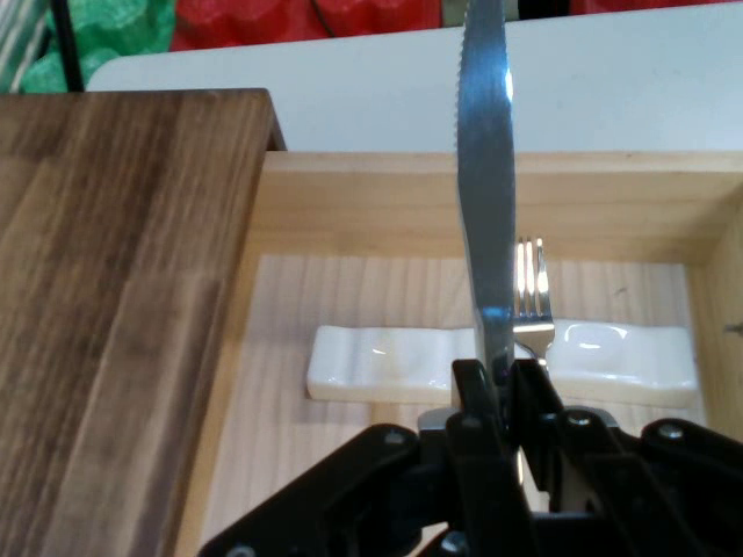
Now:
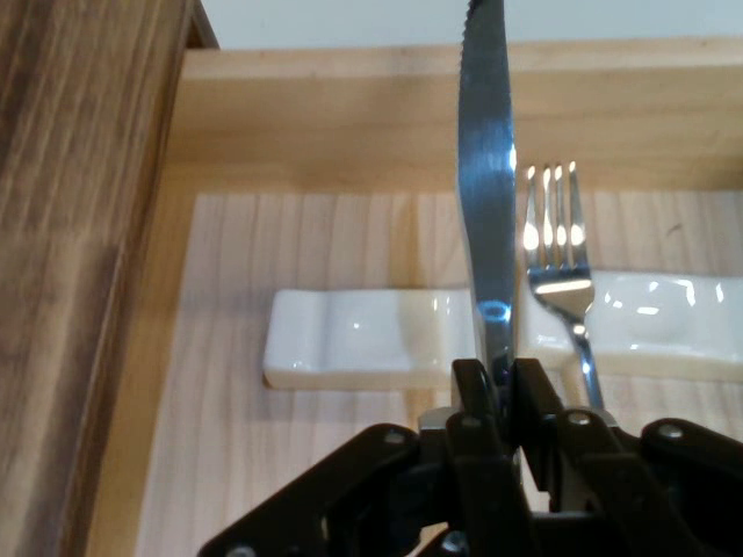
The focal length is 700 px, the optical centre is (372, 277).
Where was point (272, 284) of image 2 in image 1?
[315, 322]
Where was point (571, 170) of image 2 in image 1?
[539, 244]
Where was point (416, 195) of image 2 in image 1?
[426, 259]
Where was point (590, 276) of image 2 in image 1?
[552, 322]
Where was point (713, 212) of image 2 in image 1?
[653, 280]
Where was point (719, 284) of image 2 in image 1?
[652, 332]
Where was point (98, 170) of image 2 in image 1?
[207, 231]
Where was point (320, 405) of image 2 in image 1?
[348, 413]
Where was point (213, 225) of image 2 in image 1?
[271, 277]
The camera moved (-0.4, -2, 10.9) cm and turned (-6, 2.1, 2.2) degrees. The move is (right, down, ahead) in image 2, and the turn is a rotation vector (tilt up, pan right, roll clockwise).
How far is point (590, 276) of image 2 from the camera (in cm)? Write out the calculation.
Same point in image 1: (552, 322)
Lens distortion: small
Corrected for the turn = (552, 322) rotated by (6, -2.1, -2.2) degrees = (525, 242)
Parallax in x = 525 - 590 = -65 px
Pixels from centre = 525 - 372 = 153 px
Depth = (focal length * move right - pixels from centre * move ahead) / parallax = (700 * (-0.4) - 153 * 10.9) / (-65) = (-280 - 1667.7) / (-65) = -1947.7 / (-65) = 30.0 cm
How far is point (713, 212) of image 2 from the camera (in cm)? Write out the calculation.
Same point in image 1: (653, 280)
Lens distortion: small
Corrected for the turn = (653, 280) rotated by (6, -2.1, -2.2) degrees = (624, 197)
Parallax in x = 624 - 713 = -89 px
Pixels from centre = 624 - 372 = 252 px
Depth = (focal length * move right - pixels from centre * move ahead) / parallax = (700 * (-0.4) - 252 * 10.9) / (-89) = (-280 - 2746.8) / (-89) = -3026.8 / (-89) = 34.0 cm
